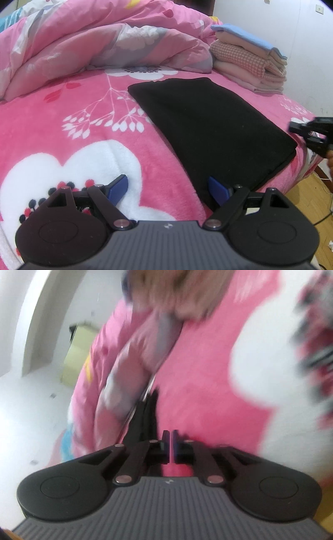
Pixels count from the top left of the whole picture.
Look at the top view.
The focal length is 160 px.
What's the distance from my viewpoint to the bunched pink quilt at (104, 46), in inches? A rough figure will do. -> 15 inches
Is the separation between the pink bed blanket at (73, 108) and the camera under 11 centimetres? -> no
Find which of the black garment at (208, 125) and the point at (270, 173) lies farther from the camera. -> the black garment at (208, 125)
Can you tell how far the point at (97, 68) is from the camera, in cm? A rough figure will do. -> 44 centimetres
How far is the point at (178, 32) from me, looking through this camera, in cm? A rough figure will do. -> 42 centimetres
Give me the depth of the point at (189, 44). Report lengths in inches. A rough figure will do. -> 18 inches
